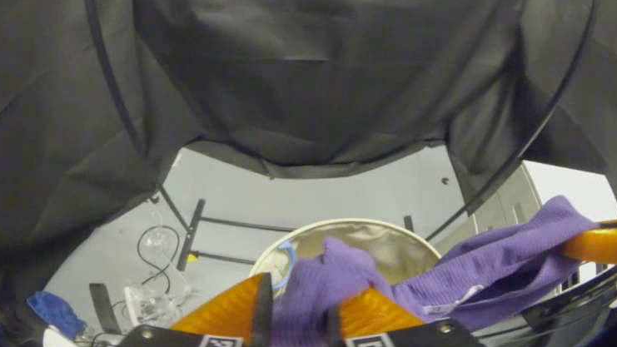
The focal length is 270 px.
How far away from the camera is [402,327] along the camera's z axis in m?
0.079

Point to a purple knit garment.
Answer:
[489, 258]

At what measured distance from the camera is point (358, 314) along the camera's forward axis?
3.68 inches

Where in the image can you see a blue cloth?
(56, 314)

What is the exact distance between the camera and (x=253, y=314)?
0.296ft

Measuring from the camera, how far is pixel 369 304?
0.100m

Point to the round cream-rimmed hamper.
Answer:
(355, 225)
